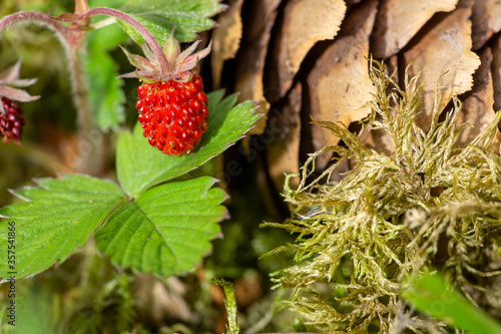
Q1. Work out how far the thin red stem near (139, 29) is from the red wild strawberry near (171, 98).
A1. 12 mm

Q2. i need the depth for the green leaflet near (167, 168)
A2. 109 mm

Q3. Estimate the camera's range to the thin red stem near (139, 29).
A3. 98 mm

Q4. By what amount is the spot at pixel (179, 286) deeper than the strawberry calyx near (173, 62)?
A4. 27 mm

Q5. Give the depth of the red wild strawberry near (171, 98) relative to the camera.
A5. 98 mm

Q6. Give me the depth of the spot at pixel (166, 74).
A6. 98 mm

